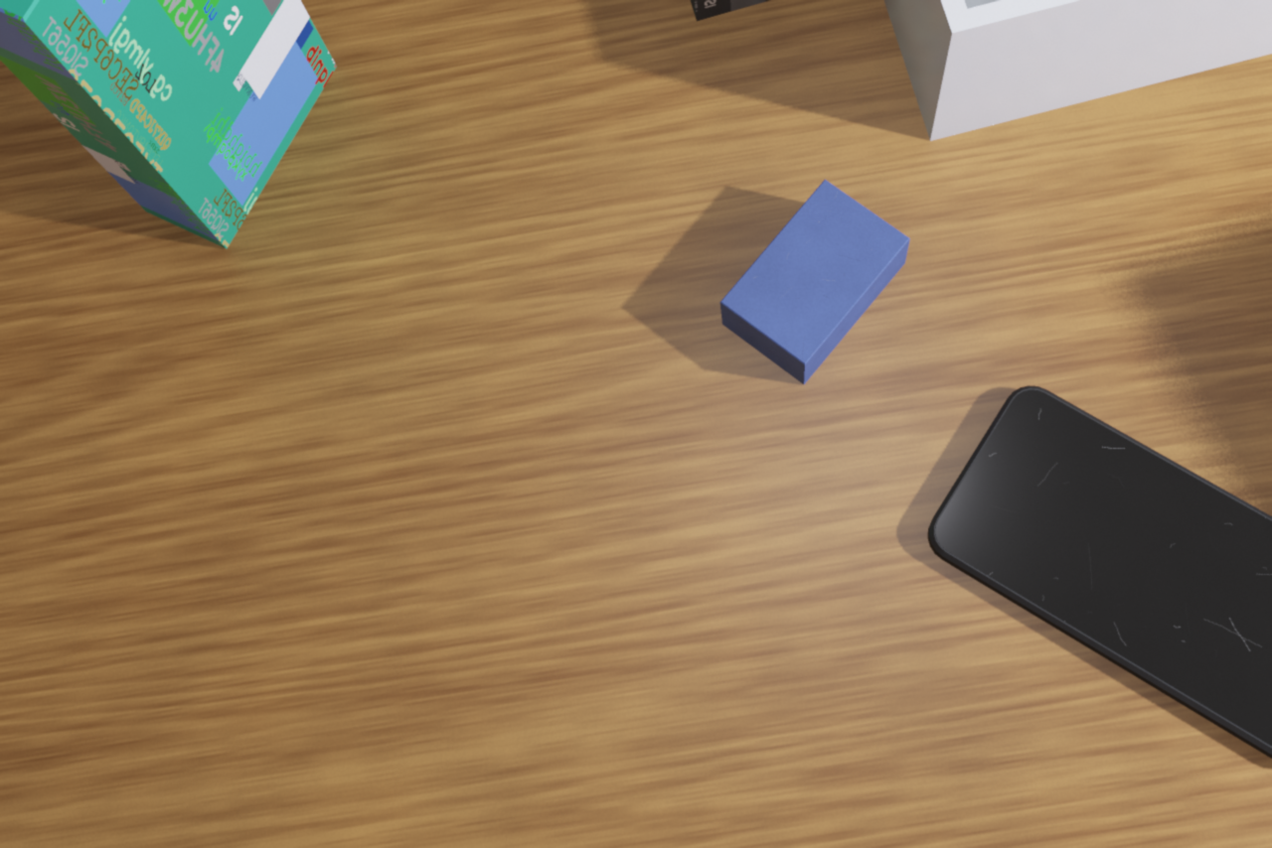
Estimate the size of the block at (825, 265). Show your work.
Real span ~ 6.2 cm
Edge pixels: (757, 349), (870, 212)
Span in the image = sqrt((870 - 757)**2 + (349 - 212)**2) = 178 px
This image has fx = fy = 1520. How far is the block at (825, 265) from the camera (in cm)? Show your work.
Depth = focal length * real span / span in the image = 1520 * 6.2 / 178 = 52.9 cm
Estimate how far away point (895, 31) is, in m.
0.568
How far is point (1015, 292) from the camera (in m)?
0.537
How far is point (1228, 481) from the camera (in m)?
0.512
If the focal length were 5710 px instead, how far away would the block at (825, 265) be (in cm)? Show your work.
Depth = focal length * real span / span in the image = 5710 * 6.2 / 178 = 198.9 cm
